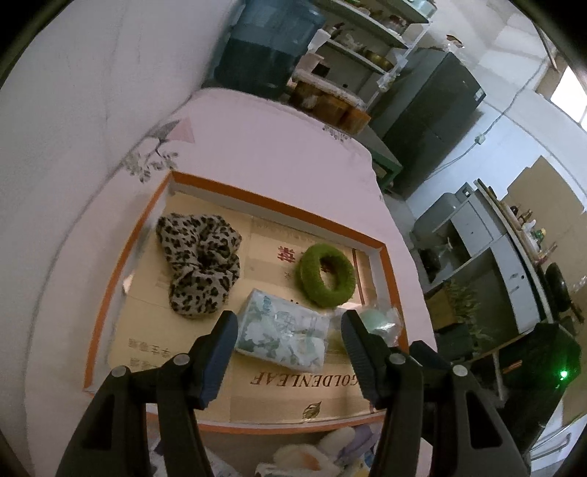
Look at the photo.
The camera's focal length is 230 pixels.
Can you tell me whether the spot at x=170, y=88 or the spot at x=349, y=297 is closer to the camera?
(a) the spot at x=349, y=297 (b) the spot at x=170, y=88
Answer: a
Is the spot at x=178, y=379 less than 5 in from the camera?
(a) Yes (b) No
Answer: a
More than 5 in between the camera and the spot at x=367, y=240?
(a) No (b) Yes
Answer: b
